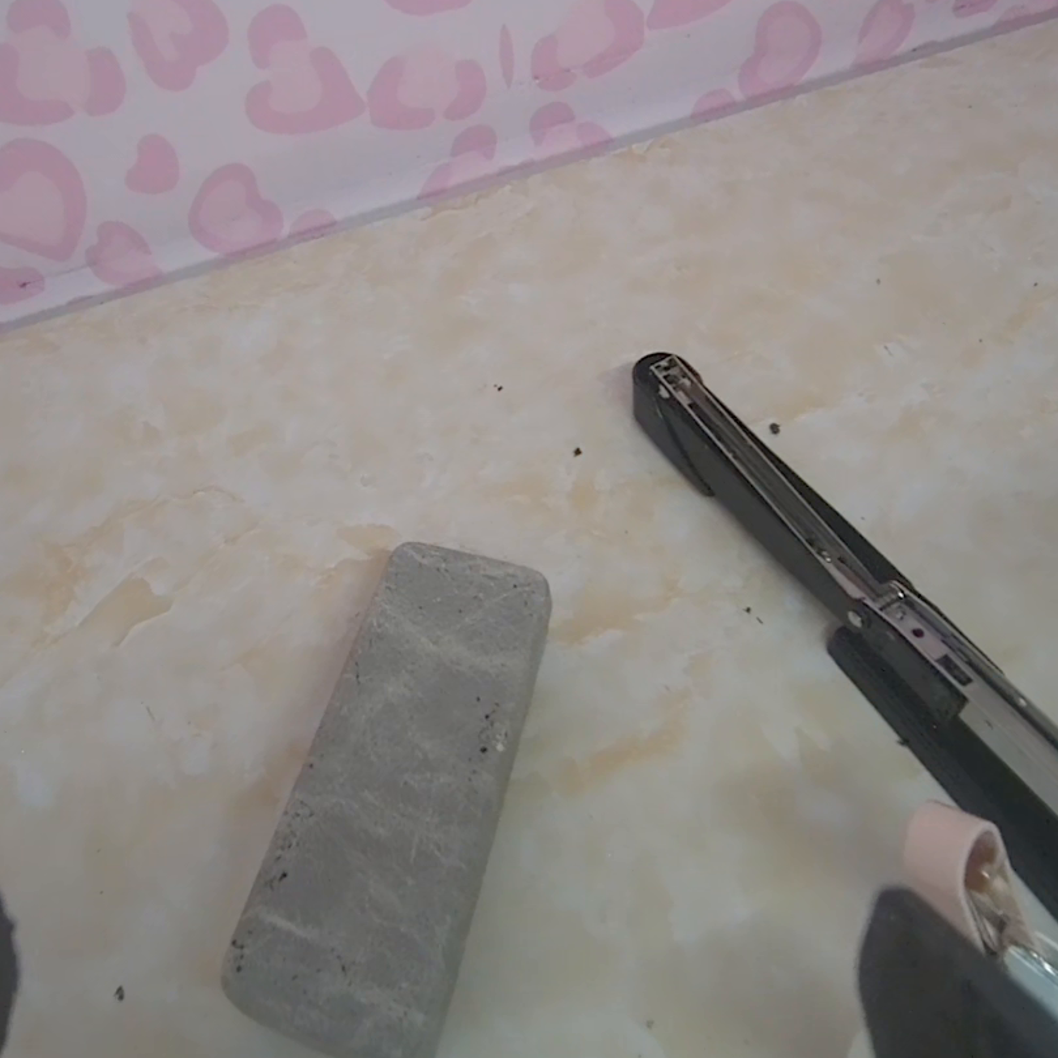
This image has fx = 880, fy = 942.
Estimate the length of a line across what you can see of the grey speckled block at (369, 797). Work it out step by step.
Actual span ≈ 6.8 cm
Edges: (299, 777), (494, 835)
Span in pixels = √((494 − 299)² + (835 − 777)²) = 203 px
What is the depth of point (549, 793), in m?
0.32
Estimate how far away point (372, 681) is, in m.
0.32
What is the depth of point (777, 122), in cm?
55.8
